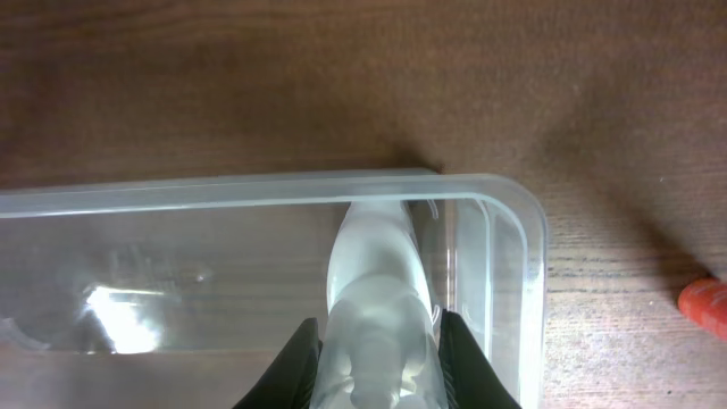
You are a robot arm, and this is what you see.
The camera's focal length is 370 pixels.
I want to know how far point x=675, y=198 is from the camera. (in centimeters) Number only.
20.4

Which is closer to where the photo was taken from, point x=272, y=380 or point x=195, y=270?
point x=272, y=380

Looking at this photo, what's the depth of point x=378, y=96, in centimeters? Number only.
19.9

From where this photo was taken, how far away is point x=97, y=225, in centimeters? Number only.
22.4

